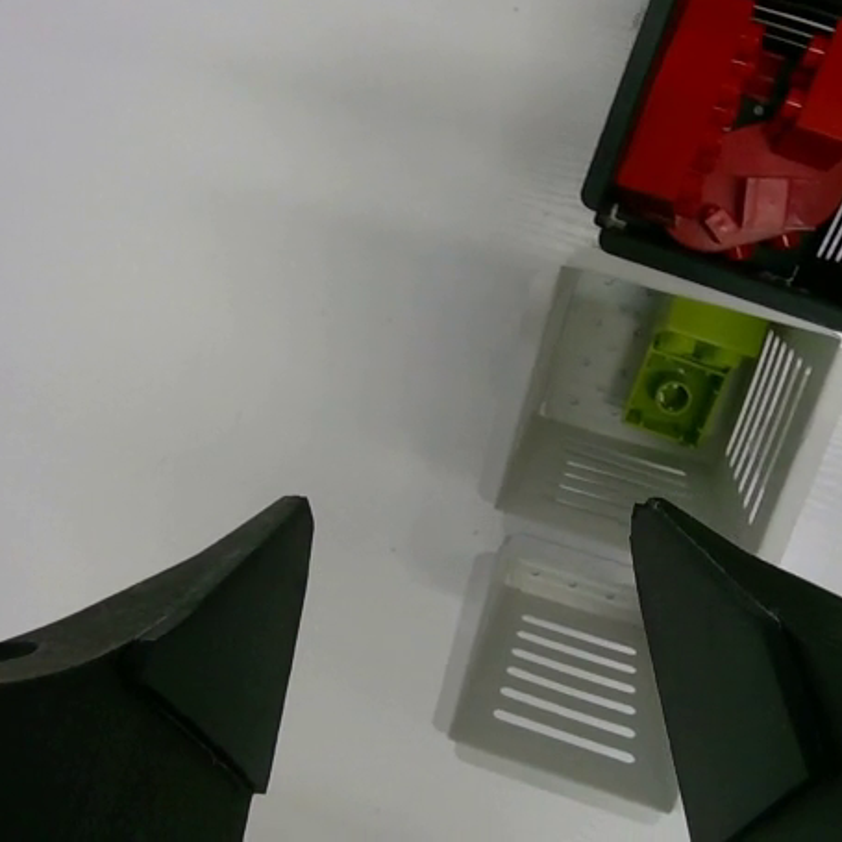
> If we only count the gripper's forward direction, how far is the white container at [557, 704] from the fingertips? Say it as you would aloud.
One centimetre.
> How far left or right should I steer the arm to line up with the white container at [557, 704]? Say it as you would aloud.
Right by three centimetres.
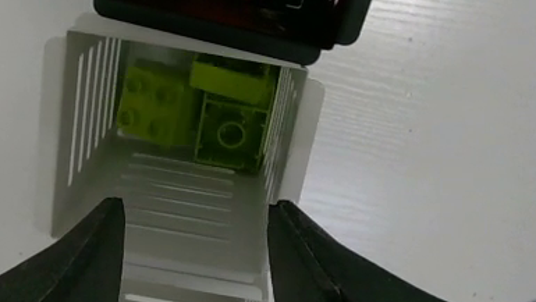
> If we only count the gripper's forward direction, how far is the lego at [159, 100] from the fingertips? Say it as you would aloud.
Ten centimetres.
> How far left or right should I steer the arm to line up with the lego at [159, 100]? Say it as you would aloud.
Left by two centimetres.
